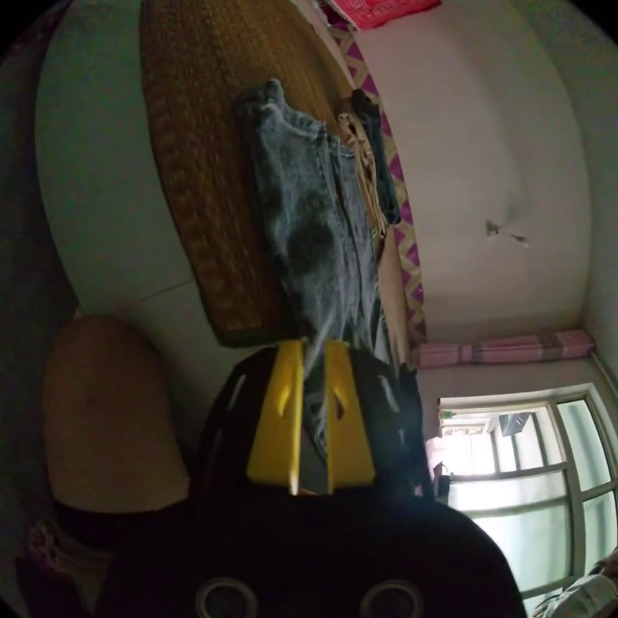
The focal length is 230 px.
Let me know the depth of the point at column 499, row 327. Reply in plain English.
Around 233 cm.
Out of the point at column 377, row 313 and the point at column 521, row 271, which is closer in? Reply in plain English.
The point at column 377, row 313.
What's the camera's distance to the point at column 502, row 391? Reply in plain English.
Roughly 192 cm.
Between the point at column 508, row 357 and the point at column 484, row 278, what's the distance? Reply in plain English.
Around 98 cm.
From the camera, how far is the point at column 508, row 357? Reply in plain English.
211 cm, roughly.
